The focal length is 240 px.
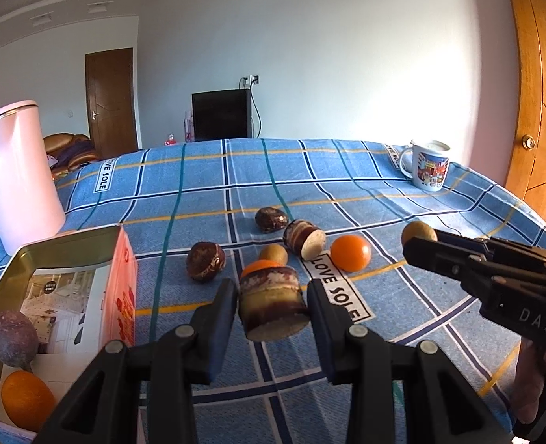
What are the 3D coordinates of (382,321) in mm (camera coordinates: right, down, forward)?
(87, 79, 167)

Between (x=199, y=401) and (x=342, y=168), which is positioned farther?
(x=342, y=168)

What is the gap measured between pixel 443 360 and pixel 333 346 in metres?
0.04

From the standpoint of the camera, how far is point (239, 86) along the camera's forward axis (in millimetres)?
1641

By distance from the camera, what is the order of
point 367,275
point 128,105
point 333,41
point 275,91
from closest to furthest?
point 367,275
point 333,41
point 275,91
point 128,105

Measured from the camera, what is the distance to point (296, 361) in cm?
13.9

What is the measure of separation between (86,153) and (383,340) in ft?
11.72

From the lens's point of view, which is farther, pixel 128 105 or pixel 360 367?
pixel 128 105

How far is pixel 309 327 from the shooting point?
0.535 ft

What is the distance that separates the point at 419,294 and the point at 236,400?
0.18 m

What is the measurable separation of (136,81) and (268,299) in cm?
466.5

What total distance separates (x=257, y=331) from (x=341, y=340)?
41mm

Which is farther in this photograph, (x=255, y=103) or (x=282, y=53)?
(x=255, y=103)

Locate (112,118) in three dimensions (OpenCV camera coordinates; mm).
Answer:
(-2750, -1781, 3173)

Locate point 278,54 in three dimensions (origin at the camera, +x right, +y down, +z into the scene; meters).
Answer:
(0.041, -1.151, 1.369)

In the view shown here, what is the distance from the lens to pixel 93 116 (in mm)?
2898

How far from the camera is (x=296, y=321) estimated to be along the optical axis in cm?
10.4

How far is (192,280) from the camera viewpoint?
0.20 metres

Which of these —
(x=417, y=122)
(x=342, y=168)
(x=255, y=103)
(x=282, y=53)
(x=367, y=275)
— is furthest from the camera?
(x=255, y=103)

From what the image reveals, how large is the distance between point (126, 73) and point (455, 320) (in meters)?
4.74

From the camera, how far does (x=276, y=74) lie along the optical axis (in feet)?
4.76

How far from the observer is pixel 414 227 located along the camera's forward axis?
13.8 centimetres

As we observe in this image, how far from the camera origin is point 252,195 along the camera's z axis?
0.37 metres
